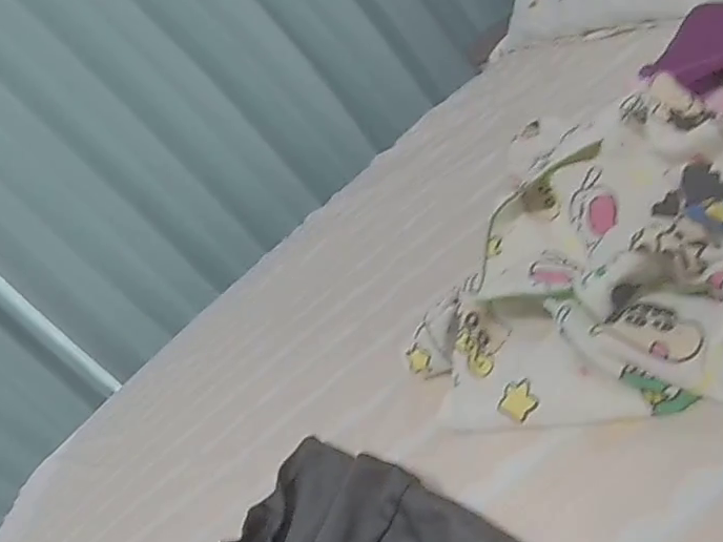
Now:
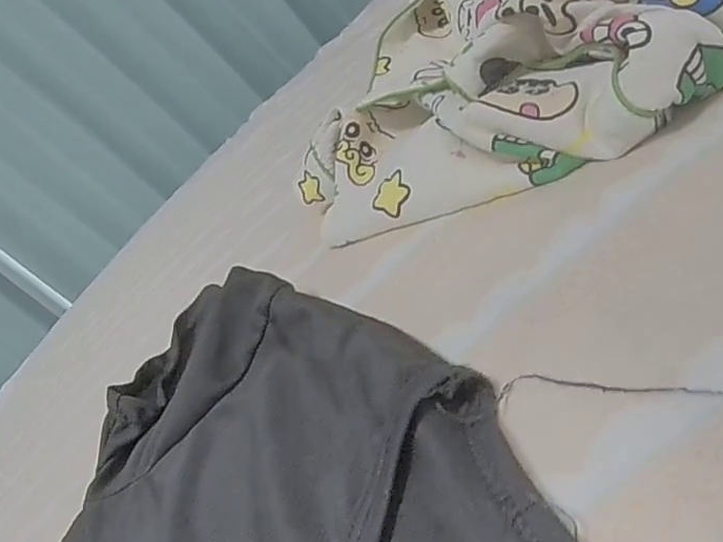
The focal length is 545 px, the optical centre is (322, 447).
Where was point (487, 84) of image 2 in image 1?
[615, 308]
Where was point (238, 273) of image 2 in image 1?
[364, 459]
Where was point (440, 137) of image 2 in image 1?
[564, 349]
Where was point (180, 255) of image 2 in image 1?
[254, 373]
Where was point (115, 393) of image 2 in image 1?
out of view
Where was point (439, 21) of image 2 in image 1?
[546, 202]
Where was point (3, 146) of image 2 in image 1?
[59, 224]
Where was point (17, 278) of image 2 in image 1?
[63, 353]
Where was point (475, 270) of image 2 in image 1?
[605, 500]
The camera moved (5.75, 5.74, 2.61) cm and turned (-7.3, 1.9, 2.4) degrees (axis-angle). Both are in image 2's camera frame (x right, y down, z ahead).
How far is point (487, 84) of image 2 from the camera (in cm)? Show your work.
Match in image 1: (615, 308)
Lens distortion: too large to triangulate
Depth ~ 20.9 cm
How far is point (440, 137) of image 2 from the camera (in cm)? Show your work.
Match in image 1: (564, 349)
Lens distortion: too large to triangulate
Depth ~ 23.0 cm
